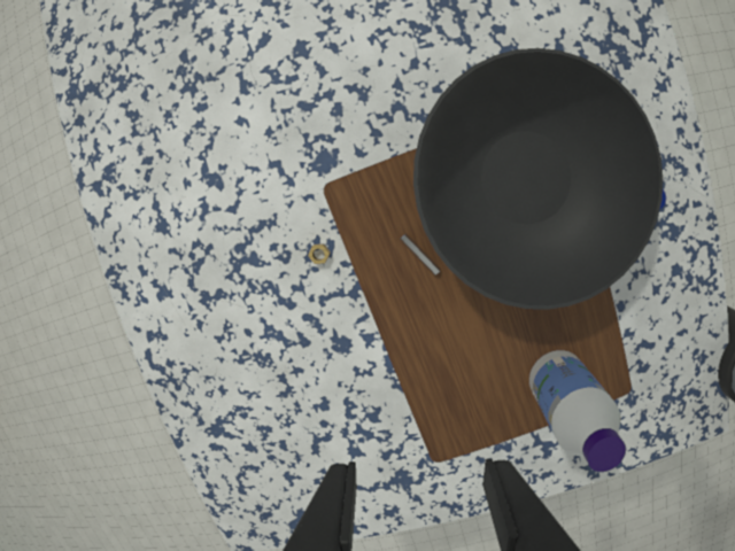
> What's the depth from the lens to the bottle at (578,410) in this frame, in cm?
~33.4 cm
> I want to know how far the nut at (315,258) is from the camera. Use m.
~0.428 m
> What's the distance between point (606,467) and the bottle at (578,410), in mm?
~49 mm
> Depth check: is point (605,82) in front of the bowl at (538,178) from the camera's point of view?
yep
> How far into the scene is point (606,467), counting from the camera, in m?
~0.304 m
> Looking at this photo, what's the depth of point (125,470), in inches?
~55.1 in
